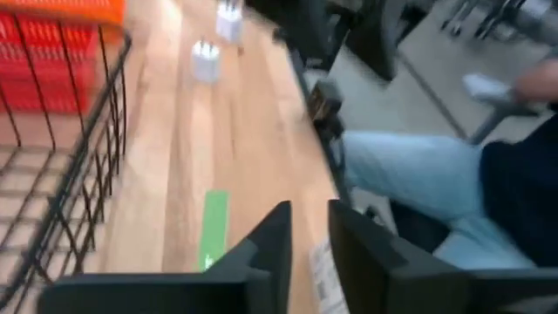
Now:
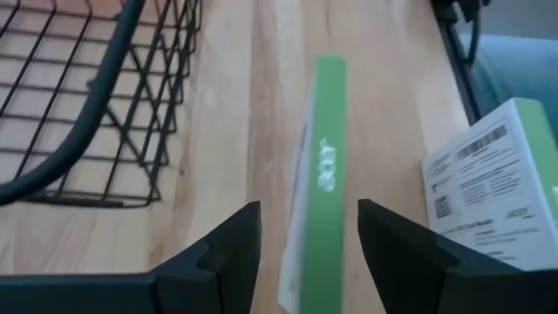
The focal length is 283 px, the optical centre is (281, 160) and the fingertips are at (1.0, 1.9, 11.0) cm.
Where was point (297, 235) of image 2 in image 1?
out of view
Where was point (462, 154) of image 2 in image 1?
[326, 249]
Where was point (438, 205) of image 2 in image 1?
[319, 289]
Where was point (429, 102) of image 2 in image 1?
[313, 202]
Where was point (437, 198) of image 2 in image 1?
[318, 283]
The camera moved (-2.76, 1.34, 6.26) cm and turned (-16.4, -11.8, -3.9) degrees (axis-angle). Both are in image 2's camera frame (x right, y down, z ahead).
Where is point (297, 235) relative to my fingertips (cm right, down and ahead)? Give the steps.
Match in image 1: out of view, so can't triangulate
Estimated depth ~ 11.0 cm
Right of the camera = (x - centre x) * depth / focal length = (297 - 281) * 11.0 / 283 = 0.6 cm
Down from the camera = (y - centre y) * depth / focal length = (235 - 160) * 11.0 / 283 = 2.9 cm
Offset = (right, down, depth) - fingertips = (0.6, 2.9, 11.0) - (1.0, 1.9, 11.0) = (-0.4, 1.0, 0.0) cm
Would closing now pinch that exact spot? yes
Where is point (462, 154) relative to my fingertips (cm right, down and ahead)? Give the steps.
Match in image 1: (326, 249)
Lens distortion: small
Without the rotation = (326, 249) rotated by (16.4, 11.8, 3.9) degrees = (382, 172)
Parallax in x = 382 - 462 = -80 px
Pixels from centre = 382 - 281 = 101 px
Depth = (focal length * move right - pixels from centre * move ahead) / parallax = (283 * (-2.76) - 101 * 6.26) / (-80) = (-781.08 - 632.26) / (-80) = -1413.34 / (-80) = 17.7 cm
Right of the camera ~ 11.5 cm
Down from the camera ~ -0.3 cm
Offset = (right, down, depth) - fingertips = (11.5, -0.3, 17.7) - (1.0, 1.9, 11.0) = (10.5, -2.2, 6.7) cm
Would closing now pinch that exact spot? no
